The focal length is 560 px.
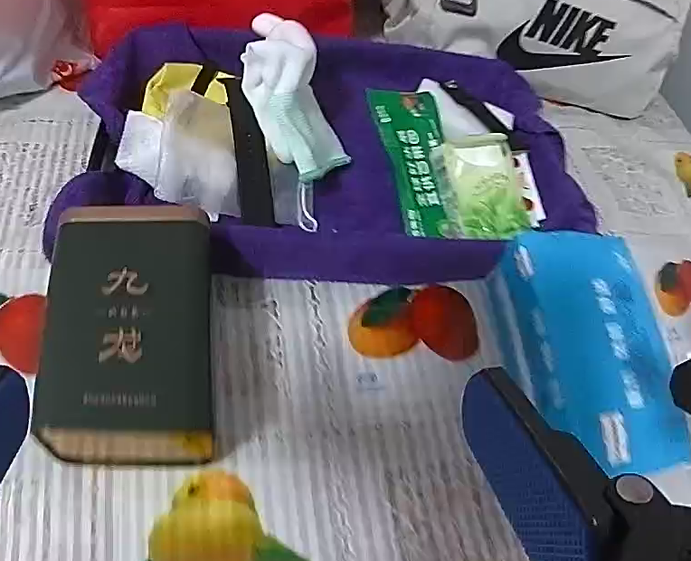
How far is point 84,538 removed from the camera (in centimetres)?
22.8

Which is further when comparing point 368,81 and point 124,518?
point 368,81

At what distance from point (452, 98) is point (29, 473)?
1.253ft

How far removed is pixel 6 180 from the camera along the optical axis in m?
0.330

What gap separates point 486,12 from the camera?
0.431 m

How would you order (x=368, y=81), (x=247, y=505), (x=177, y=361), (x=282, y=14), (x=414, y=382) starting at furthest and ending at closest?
1. (x=368, y=81)
2. (x=282, y=14)
3. (x=414, y=382)
4. (x=247, y=505)
5. (x=177, y=361)

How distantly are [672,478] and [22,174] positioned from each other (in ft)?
1.609

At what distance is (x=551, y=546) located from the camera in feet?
0.267

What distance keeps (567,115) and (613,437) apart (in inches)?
13.72

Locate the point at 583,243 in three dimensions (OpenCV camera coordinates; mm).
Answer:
(147, -19, 318)

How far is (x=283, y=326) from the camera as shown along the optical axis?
317 mm

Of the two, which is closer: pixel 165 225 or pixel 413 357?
pixel 165 225

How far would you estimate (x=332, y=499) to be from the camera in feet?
0.880

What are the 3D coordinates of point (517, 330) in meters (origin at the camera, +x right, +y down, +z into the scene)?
(0.102, 0.031, 0.317)

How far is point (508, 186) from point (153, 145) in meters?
0.234

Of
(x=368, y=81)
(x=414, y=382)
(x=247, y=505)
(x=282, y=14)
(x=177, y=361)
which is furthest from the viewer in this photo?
(x=368, y=81)

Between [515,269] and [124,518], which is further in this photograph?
[515,269]

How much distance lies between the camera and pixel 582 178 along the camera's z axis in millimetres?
441

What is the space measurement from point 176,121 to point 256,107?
52 millimetres

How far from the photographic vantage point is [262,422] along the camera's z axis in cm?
28.3

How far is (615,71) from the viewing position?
47.0cm

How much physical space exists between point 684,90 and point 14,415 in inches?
33.17

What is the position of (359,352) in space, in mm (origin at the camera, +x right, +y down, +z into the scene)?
(9, 41, 318)
